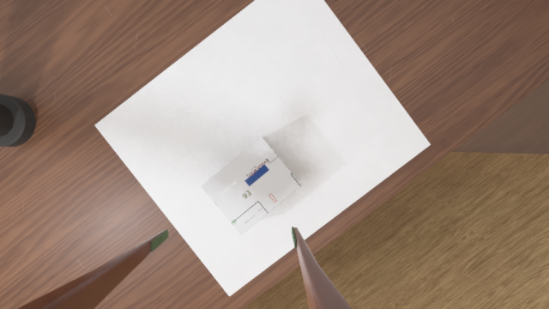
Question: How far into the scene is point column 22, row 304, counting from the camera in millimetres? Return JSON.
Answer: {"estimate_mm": 414}

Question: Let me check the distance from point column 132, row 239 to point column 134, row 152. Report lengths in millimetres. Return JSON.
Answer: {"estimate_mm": 157}

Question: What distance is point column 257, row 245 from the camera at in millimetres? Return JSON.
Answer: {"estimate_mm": 413}

